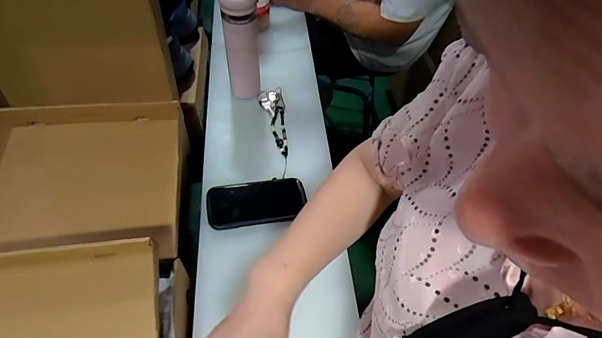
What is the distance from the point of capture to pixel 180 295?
0.494 meters

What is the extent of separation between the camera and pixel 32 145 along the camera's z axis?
60.5cm

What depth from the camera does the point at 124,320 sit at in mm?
432

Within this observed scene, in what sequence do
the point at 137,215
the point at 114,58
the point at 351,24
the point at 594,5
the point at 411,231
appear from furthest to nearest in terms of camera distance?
the point at 351,24 → the point at 137,215 → the point at 114,58 → the point at 411,231 → the point at 594,5

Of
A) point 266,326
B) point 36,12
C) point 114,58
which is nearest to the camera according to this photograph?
point 266,326

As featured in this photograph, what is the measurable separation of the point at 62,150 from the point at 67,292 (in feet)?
0.947

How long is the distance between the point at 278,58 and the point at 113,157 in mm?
455

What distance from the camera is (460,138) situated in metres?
0.270

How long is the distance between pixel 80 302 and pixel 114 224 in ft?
1.150

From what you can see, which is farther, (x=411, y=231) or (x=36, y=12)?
(x=36, y=12)

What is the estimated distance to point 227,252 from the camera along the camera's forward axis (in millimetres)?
591

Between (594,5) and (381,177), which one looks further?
(381,177)

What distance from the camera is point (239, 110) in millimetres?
768

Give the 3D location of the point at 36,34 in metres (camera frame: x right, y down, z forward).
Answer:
(-0.379, -0.192, 0.529)

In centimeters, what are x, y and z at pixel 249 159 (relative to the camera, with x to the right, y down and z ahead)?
(-9.8, -1.7, 69.8)

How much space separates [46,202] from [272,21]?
0.663 m

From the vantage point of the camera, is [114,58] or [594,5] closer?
[594,5]

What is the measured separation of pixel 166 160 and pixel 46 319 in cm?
34.1

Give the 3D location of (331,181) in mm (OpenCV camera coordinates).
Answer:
(34, 14, 427)

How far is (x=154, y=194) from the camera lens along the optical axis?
75.8cm

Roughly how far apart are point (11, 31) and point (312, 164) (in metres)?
0.507

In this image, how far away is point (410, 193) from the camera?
1.007ft

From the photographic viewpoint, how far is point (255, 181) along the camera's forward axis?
2.179 ft
